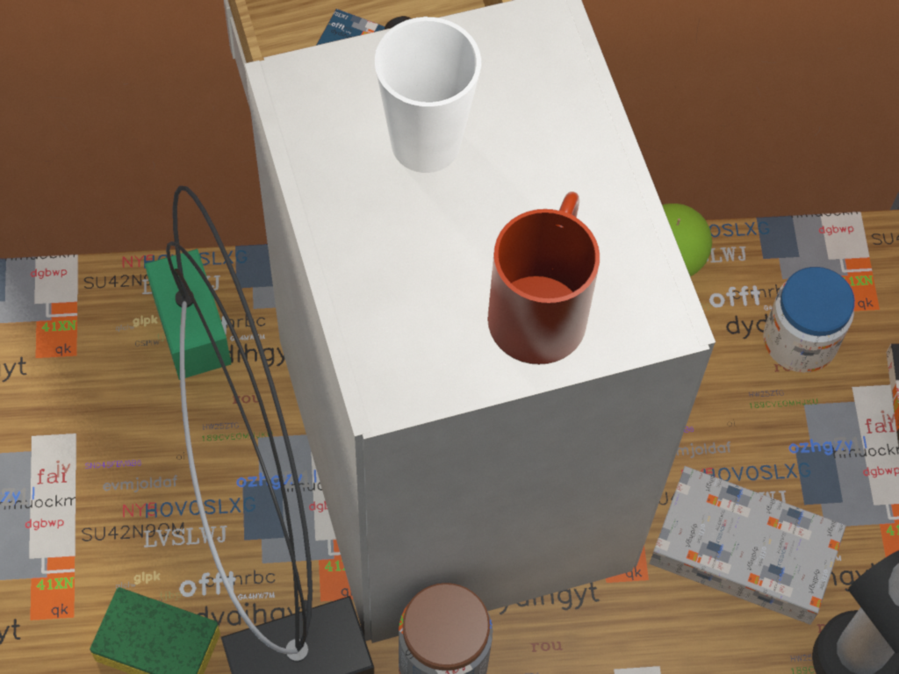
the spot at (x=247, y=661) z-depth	167 cm
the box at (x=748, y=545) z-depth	176 cm
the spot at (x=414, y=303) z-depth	136 cm
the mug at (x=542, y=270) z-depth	136 cm
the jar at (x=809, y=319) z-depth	180 cm
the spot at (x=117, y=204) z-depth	222 cm
